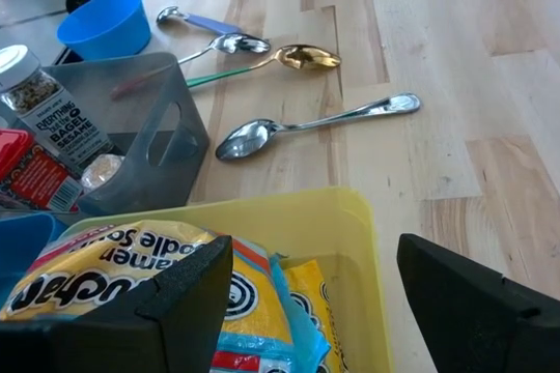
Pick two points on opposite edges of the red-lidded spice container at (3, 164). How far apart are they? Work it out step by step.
Physical span ≈ 5.7 cm
Edges: (14, 208), (19, 130)
Span in the image = √((19 - 14)² + (208 - 130)²) = 78 px
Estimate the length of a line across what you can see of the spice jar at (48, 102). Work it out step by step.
Physical span ≈ 3.8 cm
Edges: (27, 124), (64, 88)
Span in the image = √((64 - 27)² + (124 - 88)²) = 52 px
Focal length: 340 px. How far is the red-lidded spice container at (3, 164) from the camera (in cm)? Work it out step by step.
Depth = focal length × physical span / span in the image = 340 × 5.7 / 78 = 24.8 cm
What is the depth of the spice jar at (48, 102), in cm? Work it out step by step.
Depth = focal length × physical span / span in the image = 340 × 3.8 / 52 = 24.8 cm
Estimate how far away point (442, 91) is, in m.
0.28
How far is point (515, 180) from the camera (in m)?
0.22
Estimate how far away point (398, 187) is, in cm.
23.9
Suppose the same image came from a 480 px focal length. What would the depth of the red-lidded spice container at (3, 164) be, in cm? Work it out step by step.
Depth = focal length × physical span / span in the image = 480 × 5.7 / 78 = 35.1 cm
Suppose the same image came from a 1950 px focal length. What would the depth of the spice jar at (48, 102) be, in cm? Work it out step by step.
Depth = focal length × physical span / span in the image = 1950 × 3.8 / 52 = 142.5 cm
